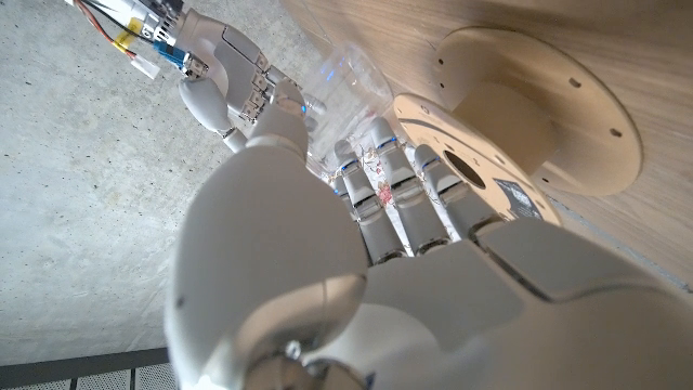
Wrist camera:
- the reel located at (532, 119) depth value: 19.8 cm
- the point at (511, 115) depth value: 20.3 cm
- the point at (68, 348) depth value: 100.4 cm
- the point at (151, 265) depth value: 96.8 cm
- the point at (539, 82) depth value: 17.7 cm
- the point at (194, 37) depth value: 26.8 cm
